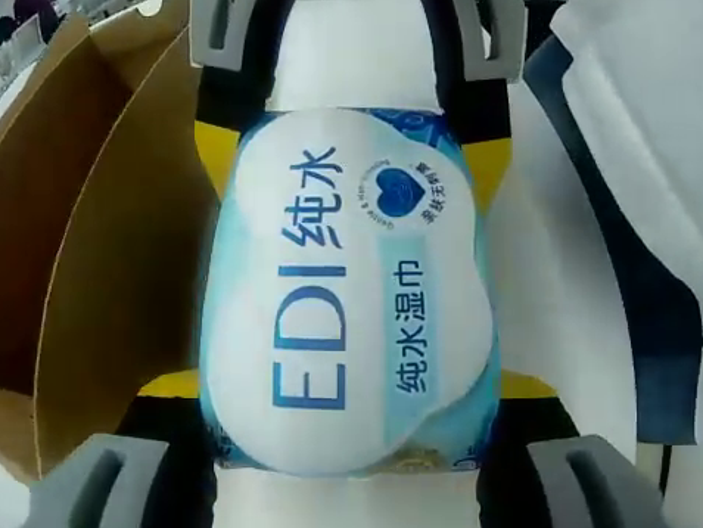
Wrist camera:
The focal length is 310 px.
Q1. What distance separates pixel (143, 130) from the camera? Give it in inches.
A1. around 4 inches

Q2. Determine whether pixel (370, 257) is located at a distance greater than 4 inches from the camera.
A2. no

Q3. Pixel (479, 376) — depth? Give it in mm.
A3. around 74 millimetres

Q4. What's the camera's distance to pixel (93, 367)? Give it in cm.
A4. around 7 centimetres

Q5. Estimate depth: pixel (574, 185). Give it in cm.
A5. around 18 centimetres

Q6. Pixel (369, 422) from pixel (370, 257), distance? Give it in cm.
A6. around 4 centimetres

